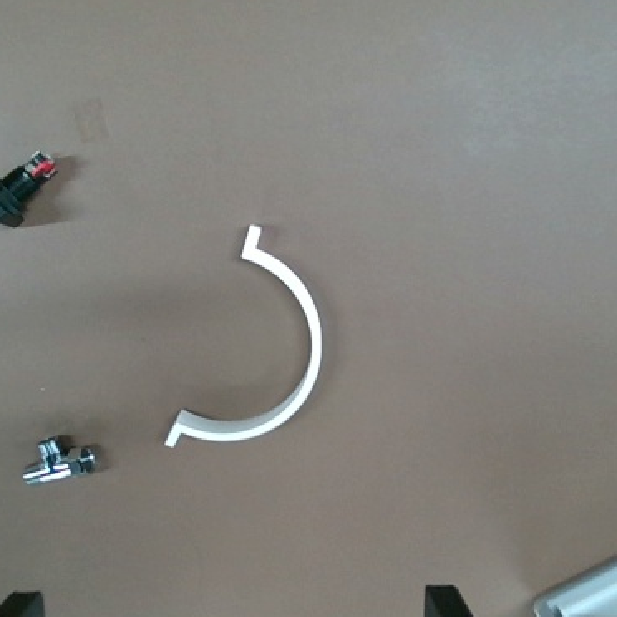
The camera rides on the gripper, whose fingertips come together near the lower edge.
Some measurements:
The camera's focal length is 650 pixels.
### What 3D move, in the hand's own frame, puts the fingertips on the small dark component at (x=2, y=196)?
Left: 0.191 metres, up: 0.155 metres, forward: 0.316 metres

